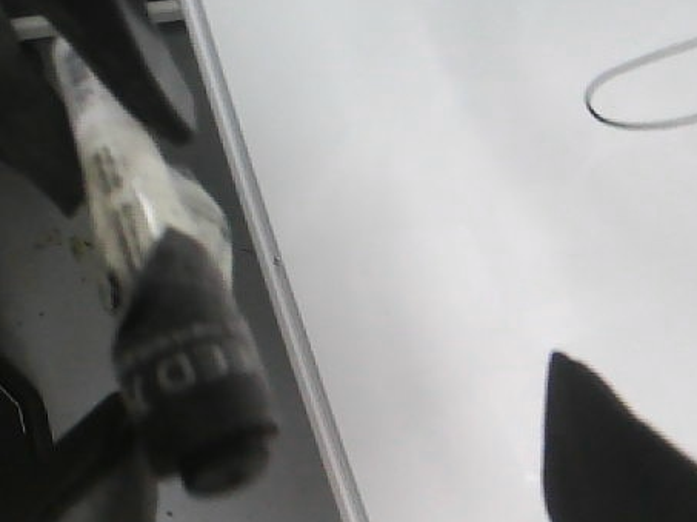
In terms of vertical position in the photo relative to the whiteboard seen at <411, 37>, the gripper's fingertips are further down.
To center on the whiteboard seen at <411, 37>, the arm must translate right.
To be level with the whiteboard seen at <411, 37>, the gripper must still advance 30.3 cm.
